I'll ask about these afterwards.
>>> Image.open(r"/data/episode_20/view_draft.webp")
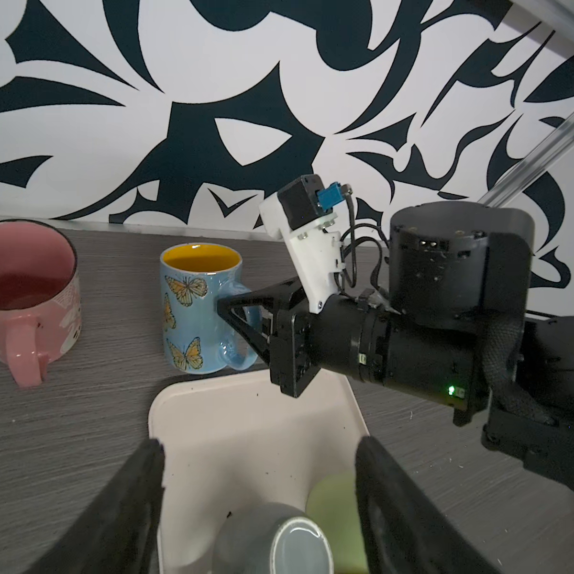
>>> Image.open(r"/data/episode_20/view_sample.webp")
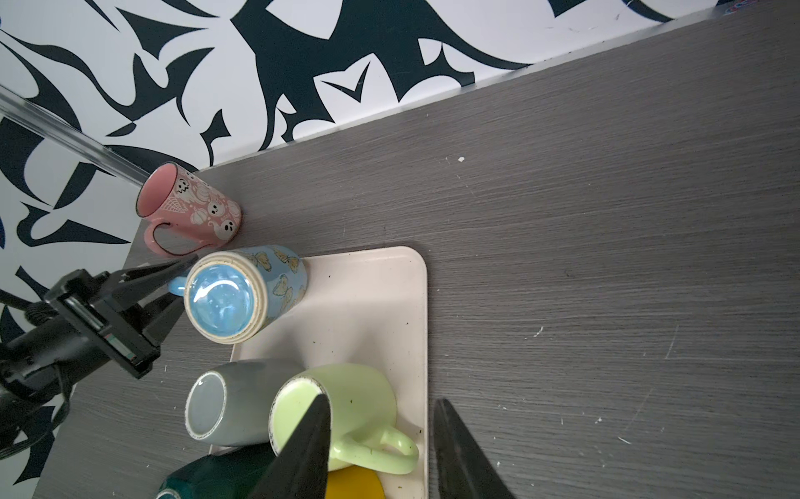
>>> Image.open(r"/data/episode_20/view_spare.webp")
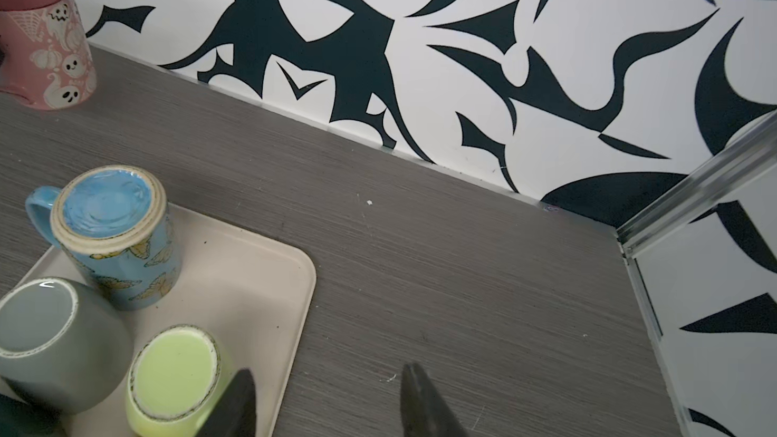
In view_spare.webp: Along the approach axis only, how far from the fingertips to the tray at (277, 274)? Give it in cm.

25.2

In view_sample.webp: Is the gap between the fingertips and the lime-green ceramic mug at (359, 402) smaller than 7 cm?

No

